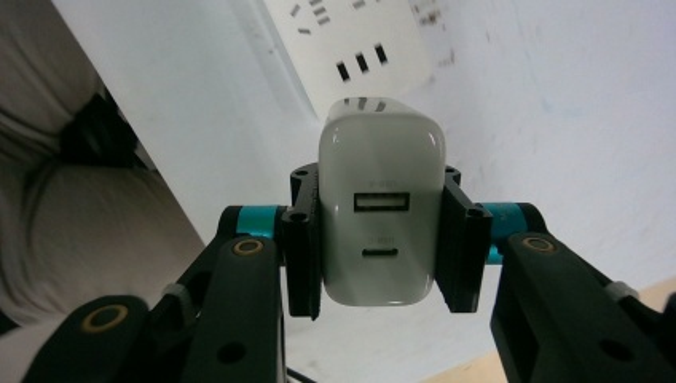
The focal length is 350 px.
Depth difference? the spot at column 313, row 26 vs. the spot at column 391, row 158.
about 0.137 m

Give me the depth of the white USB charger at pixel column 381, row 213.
about 0.093 m

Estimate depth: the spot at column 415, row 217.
about 0.094 m

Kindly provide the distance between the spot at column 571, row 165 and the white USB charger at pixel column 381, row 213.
about 0.277 m

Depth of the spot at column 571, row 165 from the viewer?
about 0.294 m

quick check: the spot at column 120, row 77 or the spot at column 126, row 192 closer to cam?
the spot at column 120, row 77

